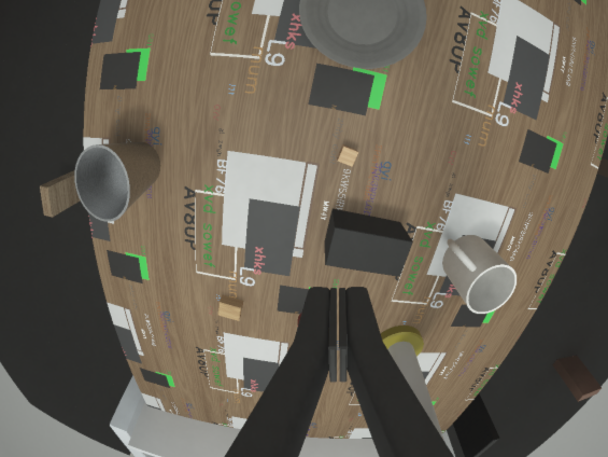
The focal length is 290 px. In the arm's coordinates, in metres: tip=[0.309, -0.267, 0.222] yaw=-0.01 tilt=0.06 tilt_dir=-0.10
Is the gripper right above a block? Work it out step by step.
Block: pixel (347, 155)
Going straight down, the gripper lands at: (323, 153)
Gap right in the image: about 0.027 m
Gap up in the image: about 0.000 m
Image right, in the arm's axes = (cos(yaw), sin(yaw)) = (cos(-0.01), sin(-0.01)) = (1.000, -0.010)
Image up, in the arm's axes = (-sin(yaw), cos(yaw)) = (0.010, 1.000)
Move = gap right * image right + gap up * image up = 0.027 * (1.000, -0.010) + 0.000 * (0.010, 1.000) = (0.027, 0.000) m
New position = tip + move = (0.309, -0.267) + (0.027, 0.000) = (0.336, -0.267) m
Length of the move = sqrt(0.027^2 + 0.000^2) = 0.027 m
Lined up (within 0.02 m)? 0.027 >= 0.02, so no
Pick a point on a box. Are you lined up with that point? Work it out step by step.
Box: pixel (366, 244)
Going straight down, the gripper lands at: (323, 153)
Gap right in the image: about 0.046 m
Gap up in the image: about -0.096 m
Image right, in the arm's axes = (cos(yaw), sin(yaw)) = (cos(-0.01), sin(-0.01)) = (1.000, -0.010)
Image up, in the arm's axes = (-sin(yaw), cos(yaw)) = (0.010, 1.000)
Move = gap right * image right + gap up * image up = 0.046 * (1.000, -0.010) + (-0.096) * (0.010, 1.000) = (0.045, -0.096) m
New position = tip + move = (0.309, -0.267) + (0.045, -0.096) = (0.354, -0.363) m
Length of the move = sqrt(0.045^2 + (-0.096)^2) = 0.106 m
Lined up (within 0.02 m)? 0.106 >= 0.02, so no
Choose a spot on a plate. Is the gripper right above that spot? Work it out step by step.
Plate: pixel (363, 16)
Going straight down, the gripper lands at: (323, 153)
Gap right in the image: about 0.046 m
Gap up in the image: about 0.172 m
Image right, in the arm's axes = (cos(yaw), sin(yaw)) = (cos(-0.01), sin(-0.01)) = (1.000, -0.010)
Image up, in the arm's axes = (-sin(yaw), cos(yaw)) = (0.010, 1.000)
Move = gap right * image right + gap up * image up = 0.046 * (1.000, -0.010) + 0.172 * (0.010, 1.000) = (0.048, 0.172) m
New position = tip + move = (0.309, -0.267) + (0.048, 0.172) = (0.357, -0.095) m
Length of the move = sqrt(0.048^2 + 0.172^2) = 0.179 m
Lined up (within 0.02 m)? 0.179 >= 0.02, so no
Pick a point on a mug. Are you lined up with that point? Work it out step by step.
Mug: pixel (488, 284)
Going straight down, the gripper lands at: (323, 153)
Gap right in the image: about 0.246 m
Gap up in the image: about -0.185 m
Image right, in the arm's axes = (cos(yaw), sin(yaw)) = (cos(-0.01), sin(-0.01)) = (1.000, -0.010)
Image up, in the arm's axes = (-sin(yaw), cos(yaw)) = (0.010, 1.000)
Move = gap right * image right + gap up * image up = 0.246 * (1.000, -0.010) + (-0.185) * (0.010, 1.000) = (0.244, -0.187) m
New position = tip + move = (0.309, -0.267) + (0.244, -0.187) = (0.553, -0.454) m
Length of the move = sqrt(0.244^2 + (-0.187)^2) = 0.307 m
Lined up (within 0.02 m)? 0.307 >= 0.02, so no
